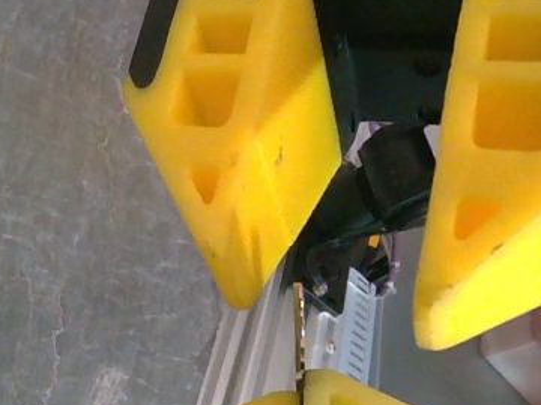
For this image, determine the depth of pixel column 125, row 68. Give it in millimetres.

490 mm

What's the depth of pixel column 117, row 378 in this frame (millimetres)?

371 mm

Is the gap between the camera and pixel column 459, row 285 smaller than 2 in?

no

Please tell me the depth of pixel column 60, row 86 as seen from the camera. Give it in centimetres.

43.5 cm

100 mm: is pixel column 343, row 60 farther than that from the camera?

yes

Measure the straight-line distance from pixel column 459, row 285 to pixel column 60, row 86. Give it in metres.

0.413 m

